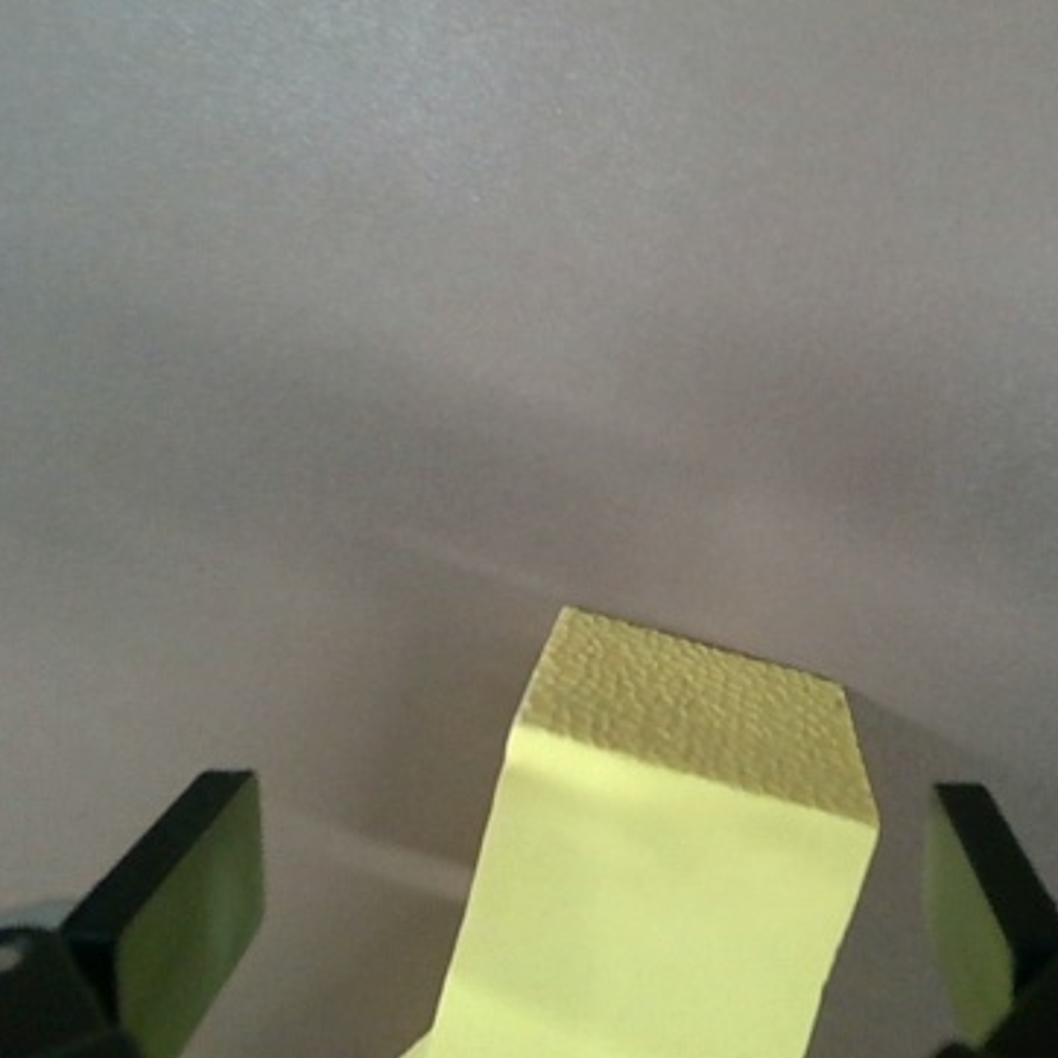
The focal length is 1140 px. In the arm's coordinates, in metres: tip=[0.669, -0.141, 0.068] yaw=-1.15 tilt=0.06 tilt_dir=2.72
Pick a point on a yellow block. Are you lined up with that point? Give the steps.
Yellow block: at (673, 887)
Spot straight below the gripper: (603, 802)
Gap right in the picture ≈ 0.010 m
Gap up in the picture ≈ -0.014 m
Picture right, in the arm's axes = (cos(yaw), sin(yaw)) = (cos(-1.15), sin(-1.15)) = (0.408, -0.913)
Picture up, in the arm's axes = (-sin(yaw), cos(yaw)) = (0.913, 0.408)
Move = gap right × picture right + gap up × picture up = 0.010 × (0.408, -0.913) + (-0.014) × (0.913, 0.408) = (-0.009, -0.015) m
Goal = tip + move = (0.669, -0.141) + (-0.009, -0.015) = (0.660, -0.156) m
Length of the move = √((-0.009)² + (-0.015)²) = 0.017 m
Lined up (within 0.02 m)? 0.017 < 0.02, so yes
